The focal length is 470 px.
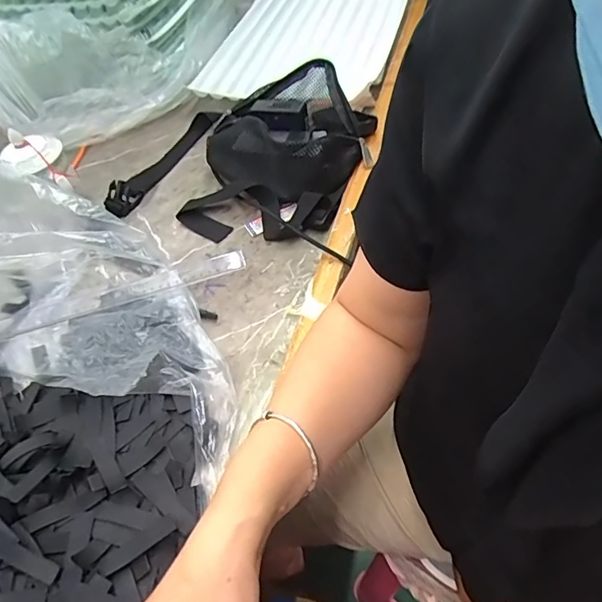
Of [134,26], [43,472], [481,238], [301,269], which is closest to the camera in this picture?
[481,238]

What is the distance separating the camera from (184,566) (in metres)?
0.270

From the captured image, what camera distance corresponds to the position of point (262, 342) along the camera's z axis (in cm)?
50.7

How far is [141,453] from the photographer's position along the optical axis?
1.428 feet

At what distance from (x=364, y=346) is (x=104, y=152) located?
24.99 inches

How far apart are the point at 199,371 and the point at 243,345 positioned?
60 mm

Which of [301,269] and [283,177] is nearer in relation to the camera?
[301,269]

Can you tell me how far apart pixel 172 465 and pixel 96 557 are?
88 mm

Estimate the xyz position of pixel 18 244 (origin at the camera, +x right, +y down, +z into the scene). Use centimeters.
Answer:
(-32.7, -6.6, 55.0)

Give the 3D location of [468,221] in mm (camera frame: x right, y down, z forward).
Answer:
(86, -41, 244)

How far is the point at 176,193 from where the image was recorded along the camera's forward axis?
0.687m

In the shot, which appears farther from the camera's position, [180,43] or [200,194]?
[180,43]

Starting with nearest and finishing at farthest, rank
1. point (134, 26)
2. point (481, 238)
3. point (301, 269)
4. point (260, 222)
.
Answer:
point (481, 238)
point (301, 269)
point (260, 222)
point (134, 26)

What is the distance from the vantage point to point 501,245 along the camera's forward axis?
0.769 ft

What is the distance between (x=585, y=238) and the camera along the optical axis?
201 mm

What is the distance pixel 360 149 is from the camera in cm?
63.4

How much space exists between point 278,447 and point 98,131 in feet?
2.249

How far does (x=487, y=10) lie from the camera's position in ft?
0.715

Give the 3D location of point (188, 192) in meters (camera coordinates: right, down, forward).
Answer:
(-0.162, -0.157, 0.686)

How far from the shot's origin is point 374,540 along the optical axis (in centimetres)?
51.2

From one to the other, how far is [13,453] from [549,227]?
1.505 feet

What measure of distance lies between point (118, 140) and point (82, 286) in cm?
34.4

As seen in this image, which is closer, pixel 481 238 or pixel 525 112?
pixel 525 112
